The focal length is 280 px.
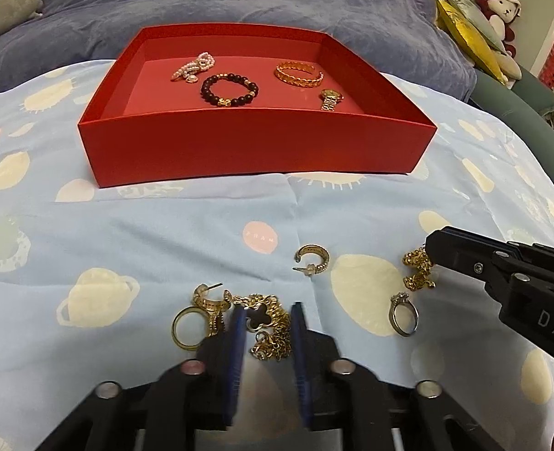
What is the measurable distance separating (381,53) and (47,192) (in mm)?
961

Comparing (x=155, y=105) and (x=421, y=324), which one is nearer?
(x=421, y=324)

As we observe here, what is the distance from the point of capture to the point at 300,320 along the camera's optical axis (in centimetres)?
10.3

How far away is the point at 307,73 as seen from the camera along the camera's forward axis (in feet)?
1.046

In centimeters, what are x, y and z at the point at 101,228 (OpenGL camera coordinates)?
(-9.2, 0.0, -12.9)

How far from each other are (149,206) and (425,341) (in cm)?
16.7

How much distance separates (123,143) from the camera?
0.450 feet

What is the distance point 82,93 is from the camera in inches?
8.91

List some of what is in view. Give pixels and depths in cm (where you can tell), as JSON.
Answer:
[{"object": "clover necklace", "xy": [264, 325]}, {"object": "cloth", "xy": [178, 234], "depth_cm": 13.8}]

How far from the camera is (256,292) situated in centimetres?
13.4

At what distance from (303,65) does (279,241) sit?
267mm

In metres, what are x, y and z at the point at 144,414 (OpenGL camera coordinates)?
(-0.035, -0.050, -0.057)

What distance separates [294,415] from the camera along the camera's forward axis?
10.0 centimetres

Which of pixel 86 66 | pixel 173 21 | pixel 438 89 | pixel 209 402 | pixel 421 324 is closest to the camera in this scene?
pixel 209 402

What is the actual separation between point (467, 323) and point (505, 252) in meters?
0.068

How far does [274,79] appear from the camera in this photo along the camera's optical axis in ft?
0.957

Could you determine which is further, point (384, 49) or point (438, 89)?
point (438, 89)

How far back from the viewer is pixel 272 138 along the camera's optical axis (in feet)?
0.534
